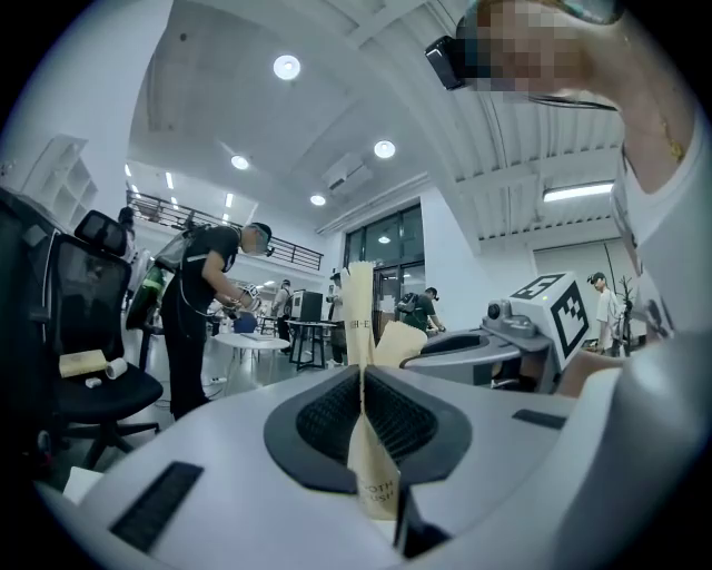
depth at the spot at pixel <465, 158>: 55 in
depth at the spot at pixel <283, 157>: 167 in
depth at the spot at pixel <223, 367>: 70 in
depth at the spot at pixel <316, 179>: 204 in
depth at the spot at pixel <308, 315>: 94 in
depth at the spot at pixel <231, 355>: 92 in
